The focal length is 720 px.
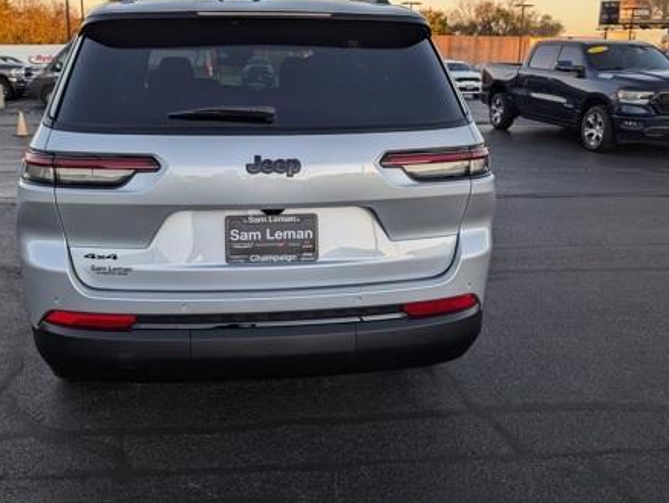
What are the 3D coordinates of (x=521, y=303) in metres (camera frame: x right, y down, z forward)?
(1.31, 0.36, 5.24)

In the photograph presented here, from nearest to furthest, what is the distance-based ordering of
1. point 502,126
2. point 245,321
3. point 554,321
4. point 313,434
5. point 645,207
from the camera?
point 245,321, point 313,434, point 554,321, point 645,207, point 502,126

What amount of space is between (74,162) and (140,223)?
338mm

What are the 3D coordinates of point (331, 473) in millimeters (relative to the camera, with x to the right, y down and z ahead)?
(-16, 922, 3071)

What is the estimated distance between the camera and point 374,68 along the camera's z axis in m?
3.07

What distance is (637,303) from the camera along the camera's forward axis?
211 inches

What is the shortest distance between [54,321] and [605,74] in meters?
12.5

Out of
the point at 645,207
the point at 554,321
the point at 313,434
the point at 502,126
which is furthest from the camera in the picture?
the point at 502,126

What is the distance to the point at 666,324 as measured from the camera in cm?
493

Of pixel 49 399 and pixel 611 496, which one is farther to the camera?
pixel 49 399

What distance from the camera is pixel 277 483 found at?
2983mm

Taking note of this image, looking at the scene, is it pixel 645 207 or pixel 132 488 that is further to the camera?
pixel 645 207

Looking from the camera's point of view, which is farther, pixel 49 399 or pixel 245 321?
pixel 49 399

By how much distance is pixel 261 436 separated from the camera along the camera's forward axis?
333 centimetres

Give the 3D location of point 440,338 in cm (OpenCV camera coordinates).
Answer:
(43, 35, 300)

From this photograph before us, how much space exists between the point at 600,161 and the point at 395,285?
417 inches

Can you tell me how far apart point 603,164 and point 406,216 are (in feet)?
33.6

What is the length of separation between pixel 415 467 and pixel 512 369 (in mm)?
1210

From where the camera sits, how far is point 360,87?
2.99m

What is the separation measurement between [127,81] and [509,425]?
91.6 inches

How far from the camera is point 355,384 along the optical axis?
3882 mm

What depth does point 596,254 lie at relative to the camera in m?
6.67

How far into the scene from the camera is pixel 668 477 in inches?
123
